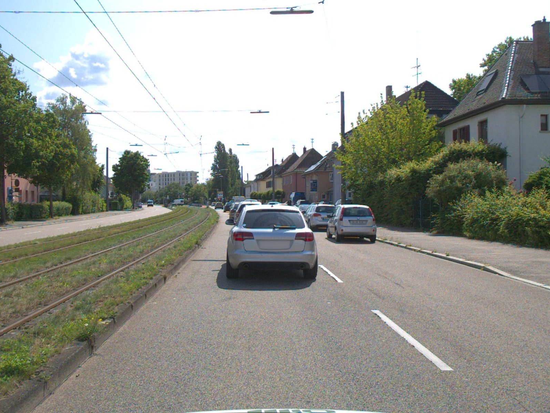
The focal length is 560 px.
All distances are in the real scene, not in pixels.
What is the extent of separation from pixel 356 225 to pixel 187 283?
506 inches

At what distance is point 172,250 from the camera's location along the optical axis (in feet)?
51.7

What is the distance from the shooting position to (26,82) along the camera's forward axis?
44.2 m

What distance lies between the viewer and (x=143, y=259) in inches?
533

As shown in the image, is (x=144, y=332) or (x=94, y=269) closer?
(x=144, y=332)

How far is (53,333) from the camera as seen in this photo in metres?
5.74

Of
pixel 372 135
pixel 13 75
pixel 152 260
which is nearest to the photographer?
pixel 152 260

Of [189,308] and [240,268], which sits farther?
[240,268]

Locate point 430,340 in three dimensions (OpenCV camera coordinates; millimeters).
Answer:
(1780, 1468, 6416)

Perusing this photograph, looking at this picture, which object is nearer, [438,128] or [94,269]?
[94,269]

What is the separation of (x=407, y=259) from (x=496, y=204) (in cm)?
827

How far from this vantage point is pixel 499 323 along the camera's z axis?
7.48 m

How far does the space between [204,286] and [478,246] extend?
12.0 metres

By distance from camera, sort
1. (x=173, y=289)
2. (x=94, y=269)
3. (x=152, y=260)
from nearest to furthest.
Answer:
(x=173, y=289) → (x=94, y=269) → (x=152, y=260)

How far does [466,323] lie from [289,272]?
390 centimetres

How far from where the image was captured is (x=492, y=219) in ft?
71.1

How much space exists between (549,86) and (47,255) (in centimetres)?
2981

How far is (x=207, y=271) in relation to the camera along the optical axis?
498 inches

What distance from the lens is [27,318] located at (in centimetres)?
694

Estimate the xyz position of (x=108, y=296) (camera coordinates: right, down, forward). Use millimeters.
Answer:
(-2459, 1262, 8129)

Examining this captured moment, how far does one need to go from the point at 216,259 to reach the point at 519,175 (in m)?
23.4

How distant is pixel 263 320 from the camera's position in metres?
7.30

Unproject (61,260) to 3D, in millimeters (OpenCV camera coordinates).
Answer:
(-5019, 1203, 12928)
